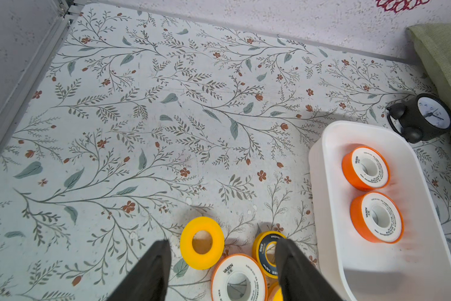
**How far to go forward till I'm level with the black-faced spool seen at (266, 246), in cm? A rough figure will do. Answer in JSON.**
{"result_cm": 12}

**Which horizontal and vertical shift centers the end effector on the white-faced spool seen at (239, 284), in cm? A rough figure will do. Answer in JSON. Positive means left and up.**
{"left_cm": -1, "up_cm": -20}

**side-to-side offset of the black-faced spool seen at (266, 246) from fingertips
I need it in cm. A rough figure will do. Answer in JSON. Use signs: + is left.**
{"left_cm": -5}

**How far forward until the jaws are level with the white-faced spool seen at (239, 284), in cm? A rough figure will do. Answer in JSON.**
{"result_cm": 9}

